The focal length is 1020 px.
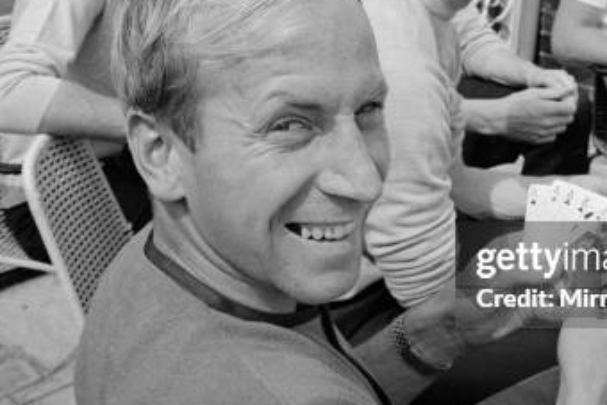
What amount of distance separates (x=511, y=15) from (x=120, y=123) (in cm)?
314

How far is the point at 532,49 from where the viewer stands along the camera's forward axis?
5.22 m

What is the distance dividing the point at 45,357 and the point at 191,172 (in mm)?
2225

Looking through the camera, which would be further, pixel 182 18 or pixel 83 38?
pixel 83 38

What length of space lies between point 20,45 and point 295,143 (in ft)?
5.01

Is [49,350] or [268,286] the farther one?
[49,350]

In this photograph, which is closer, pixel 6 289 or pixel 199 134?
pixel 199 134

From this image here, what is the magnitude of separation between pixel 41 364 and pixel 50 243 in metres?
1.29

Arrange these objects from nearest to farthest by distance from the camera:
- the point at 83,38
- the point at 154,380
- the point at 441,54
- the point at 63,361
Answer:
the point at 154,380
the point at 441,54
the point at 83,38
the point at 63,361

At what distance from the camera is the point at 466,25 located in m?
3.19

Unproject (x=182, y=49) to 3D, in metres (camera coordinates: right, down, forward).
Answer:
(-0.13, -0.16, 1.07)

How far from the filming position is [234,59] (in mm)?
1058

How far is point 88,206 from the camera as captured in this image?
2.14 metres

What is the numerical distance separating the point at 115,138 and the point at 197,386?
1.40 meters

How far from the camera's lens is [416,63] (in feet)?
6.31

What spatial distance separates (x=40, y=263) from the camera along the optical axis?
2.62 m

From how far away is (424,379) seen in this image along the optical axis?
1.70 meters

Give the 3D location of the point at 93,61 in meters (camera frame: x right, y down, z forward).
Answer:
(-0.55, -0.37, 2.70)

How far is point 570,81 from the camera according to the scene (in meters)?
2.66

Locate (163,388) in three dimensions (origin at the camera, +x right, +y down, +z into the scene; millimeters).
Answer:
(-141, 187, 1046)

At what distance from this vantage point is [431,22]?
2.07 metres

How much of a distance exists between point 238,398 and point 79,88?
5.00 ft

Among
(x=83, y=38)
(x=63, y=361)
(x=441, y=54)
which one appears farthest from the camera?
(x=63, y=361)
